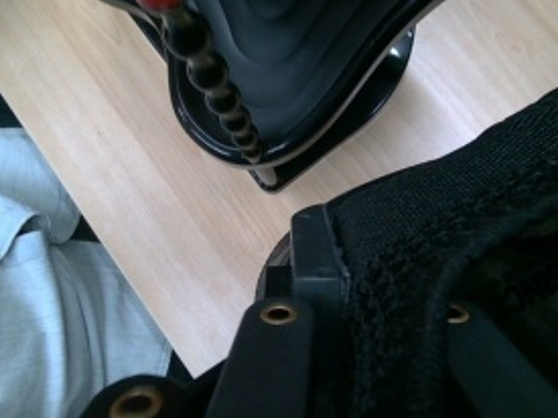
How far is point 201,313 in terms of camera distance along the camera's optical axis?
40.0 centimetres

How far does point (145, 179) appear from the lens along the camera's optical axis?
1.382 feet

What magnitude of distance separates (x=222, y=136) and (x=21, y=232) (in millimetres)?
259

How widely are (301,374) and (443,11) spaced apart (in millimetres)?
435

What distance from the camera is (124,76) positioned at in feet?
1.43

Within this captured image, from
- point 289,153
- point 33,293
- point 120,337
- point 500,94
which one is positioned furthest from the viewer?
point 120,337

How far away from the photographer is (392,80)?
15.62 inches

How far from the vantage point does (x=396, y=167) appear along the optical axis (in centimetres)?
39.6

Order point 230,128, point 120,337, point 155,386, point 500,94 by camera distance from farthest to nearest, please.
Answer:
point 120,337 → point 500,94 → point 230,128 → point 155,386

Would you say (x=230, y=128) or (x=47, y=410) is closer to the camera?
(x=230, y=128)

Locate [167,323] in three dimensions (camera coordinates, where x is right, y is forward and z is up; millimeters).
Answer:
(-100, 402, -104)

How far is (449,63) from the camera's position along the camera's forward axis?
0.40 m

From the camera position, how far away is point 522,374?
0.192ft

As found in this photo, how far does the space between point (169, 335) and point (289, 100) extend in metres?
0.24

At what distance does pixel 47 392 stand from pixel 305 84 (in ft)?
1.18

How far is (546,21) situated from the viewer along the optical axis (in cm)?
39.7

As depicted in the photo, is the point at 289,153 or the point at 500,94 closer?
the point at 289,153

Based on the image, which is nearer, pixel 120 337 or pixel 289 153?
pixel 289 153

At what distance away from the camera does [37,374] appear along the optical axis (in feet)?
1.34

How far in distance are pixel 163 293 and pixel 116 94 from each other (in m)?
0.20

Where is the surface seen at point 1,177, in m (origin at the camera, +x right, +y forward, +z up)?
(-0.304, 0.494, 0.034)

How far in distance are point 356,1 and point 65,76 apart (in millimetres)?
316

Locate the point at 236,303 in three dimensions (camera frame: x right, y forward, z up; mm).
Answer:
(-38, 398, -85)
